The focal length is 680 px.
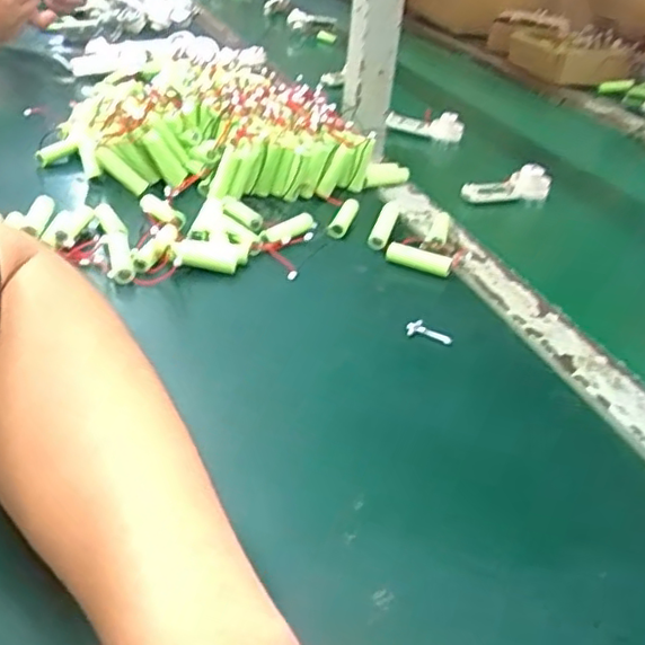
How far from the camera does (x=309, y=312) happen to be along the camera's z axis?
469 millimetres

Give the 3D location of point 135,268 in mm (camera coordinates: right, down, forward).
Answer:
(-131, -38, 478)

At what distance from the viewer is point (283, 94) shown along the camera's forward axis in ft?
2.26

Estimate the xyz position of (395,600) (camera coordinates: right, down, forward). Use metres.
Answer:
(0.031, 0.118, 0.287)

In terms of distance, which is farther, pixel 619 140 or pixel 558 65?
pixel 558 65

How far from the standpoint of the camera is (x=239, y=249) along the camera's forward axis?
0.50 m

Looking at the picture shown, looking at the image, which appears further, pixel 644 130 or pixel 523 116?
pixel 523 116

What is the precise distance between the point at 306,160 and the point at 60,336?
34.8 centimetres

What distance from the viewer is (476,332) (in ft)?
1.50

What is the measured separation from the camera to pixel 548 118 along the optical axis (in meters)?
1.05

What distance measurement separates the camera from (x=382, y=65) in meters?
0.69

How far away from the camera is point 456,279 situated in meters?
0.52

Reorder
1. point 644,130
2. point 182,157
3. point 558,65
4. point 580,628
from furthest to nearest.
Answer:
point 558,65, point 644,130, point 182,157, point 580,628

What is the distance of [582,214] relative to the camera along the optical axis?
0.81 metres

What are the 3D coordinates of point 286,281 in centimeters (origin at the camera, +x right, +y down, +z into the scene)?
(-2.6, -3.0, 49.6)

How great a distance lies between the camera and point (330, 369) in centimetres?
41.6

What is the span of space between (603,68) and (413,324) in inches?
38.86

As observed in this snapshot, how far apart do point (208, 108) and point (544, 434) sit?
1.463 ft

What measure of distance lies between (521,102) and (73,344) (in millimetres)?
1017

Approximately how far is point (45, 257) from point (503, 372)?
274 mm

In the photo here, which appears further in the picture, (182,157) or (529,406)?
(182,157)

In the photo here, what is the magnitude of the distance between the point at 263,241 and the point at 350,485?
0.794 ft

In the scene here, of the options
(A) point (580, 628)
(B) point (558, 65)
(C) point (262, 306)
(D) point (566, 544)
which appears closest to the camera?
(A) point (580, 628)
